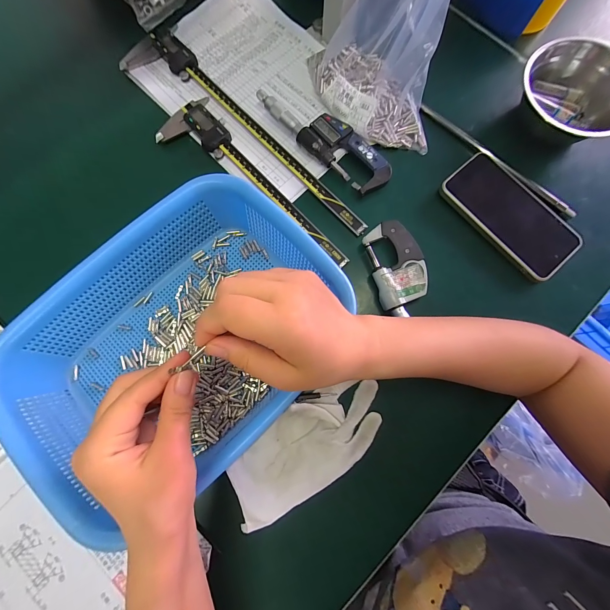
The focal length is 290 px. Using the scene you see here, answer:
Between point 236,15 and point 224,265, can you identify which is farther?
point 236,15

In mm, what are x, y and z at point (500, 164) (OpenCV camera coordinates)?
(226, -163, 340)

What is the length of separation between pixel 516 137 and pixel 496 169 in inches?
2.80

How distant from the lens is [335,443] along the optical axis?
282 mm

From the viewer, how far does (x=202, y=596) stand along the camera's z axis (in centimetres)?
21.3

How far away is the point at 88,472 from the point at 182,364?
0.075 meters

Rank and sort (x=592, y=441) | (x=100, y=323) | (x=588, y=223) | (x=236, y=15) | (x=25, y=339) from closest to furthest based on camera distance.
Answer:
(x=592, y=441) → (x=25, y=339) → (x=100, y=323) → (x=588, y=223) → (x=236, y=15)

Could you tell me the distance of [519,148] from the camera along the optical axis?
1.211 ft

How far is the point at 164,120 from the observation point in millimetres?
367

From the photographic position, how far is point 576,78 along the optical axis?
1.095ft

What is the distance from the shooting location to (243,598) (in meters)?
0.282

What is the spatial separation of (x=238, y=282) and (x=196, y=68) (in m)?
0.359

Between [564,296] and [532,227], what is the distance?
83mm

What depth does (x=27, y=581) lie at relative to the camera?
261mm

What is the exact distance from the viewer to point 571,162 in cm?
35.6

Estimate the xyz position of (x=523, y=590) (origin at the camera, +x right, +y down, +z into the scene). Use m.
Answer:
(0.138, 0.180, 0.186)

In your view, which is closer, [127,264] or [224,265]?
[127,264]

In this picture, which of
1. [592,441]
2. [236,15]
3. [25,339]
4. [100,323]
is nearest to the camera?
[592,441]

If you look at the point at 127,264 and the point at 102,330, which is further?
the point at 102,330

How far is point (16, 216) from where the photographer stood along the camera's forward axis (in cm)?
34.9

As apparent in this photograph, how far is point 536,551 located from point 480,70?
0.522 metres

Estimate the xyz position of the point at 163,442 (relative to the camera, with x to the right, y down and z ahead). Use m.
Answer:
(-0.085, 0.083, 0.177)

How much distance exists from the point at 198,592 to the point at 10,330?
257 millimetres
